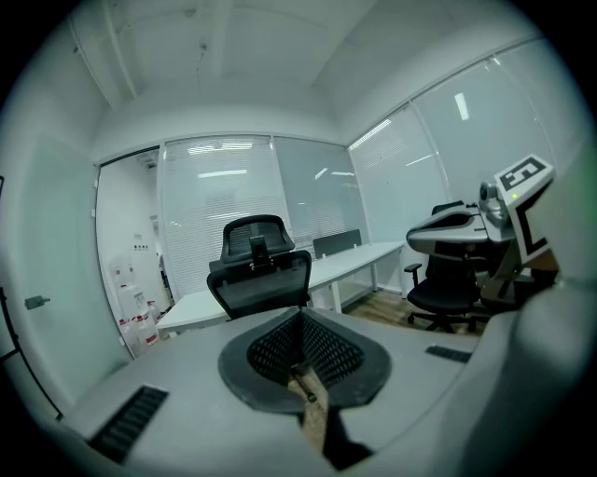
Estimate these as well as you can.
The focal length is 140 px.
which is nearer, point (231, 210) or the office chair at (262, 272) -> The office chair at (262, 272).
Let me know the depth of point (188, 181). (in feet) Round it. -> About 4 feet.
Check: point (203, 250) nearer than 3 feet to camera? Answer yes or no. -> No.
